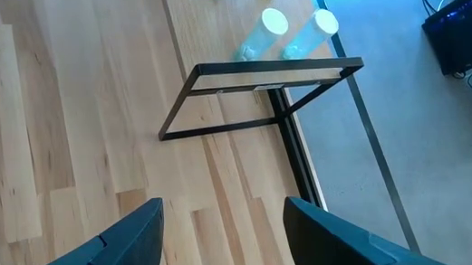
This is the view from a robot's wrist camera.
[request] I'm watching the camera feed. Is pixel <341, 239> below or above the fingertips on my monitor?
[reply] Below
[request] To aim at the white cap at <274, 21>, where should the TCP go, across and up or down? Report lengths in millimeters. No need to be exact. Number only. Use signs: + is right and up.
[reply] [+52, +78]
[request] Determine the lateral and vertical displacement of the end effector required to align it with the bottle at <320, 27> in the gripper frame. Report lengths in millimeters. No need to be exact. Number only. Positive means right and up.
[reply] [+99, +74]
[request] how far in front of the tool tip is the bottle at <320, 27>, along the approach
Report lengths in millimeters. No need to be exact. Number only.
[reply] 199
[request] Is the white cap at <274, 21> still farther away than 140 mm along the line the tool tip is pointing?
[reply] Yes
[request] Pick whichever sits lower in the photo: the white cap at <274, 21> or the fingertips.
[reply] The fingertips
